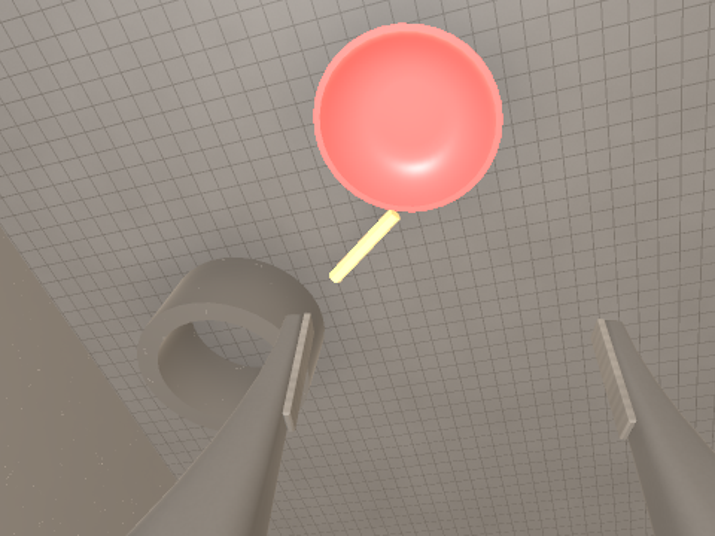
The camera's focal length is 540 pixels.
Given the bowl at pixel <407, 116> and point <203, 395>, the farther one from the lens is point <203, 395>.
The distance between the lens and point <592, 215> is 289 millimeters.
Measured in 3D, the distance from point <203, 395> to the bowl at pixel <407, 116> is 212 millimeters.
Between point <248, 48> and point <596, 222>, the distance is 205 millimeters.
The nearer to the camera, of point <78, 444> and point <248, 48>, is point <248, 48>.
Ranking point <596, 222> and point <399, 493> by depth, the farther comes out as point <399, 493>.
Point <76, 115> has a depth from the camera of 301 millimeters.
